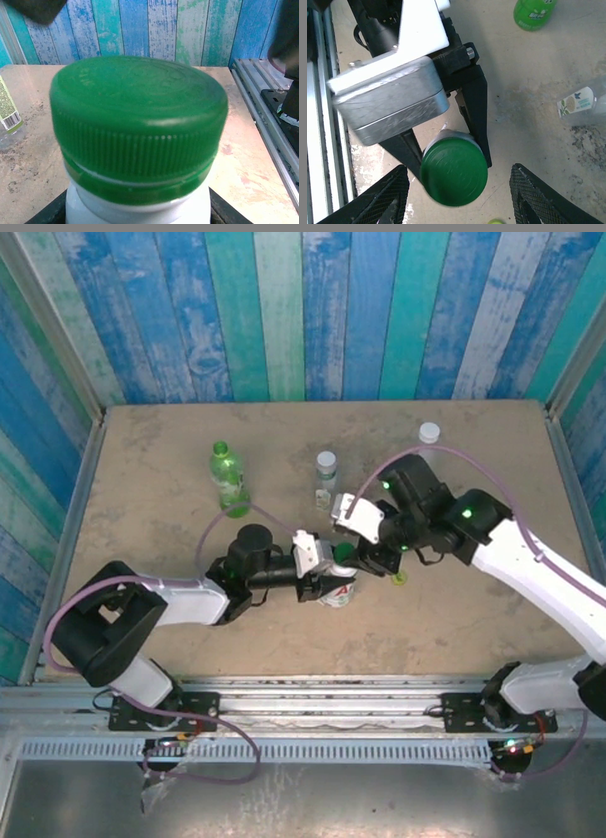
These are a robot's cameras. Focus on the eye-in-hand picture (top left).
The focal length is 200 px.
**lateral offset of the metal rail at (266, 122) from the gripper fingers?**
23.4 cm right

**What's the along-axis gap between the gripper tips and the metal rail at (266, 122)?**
25.2 cm

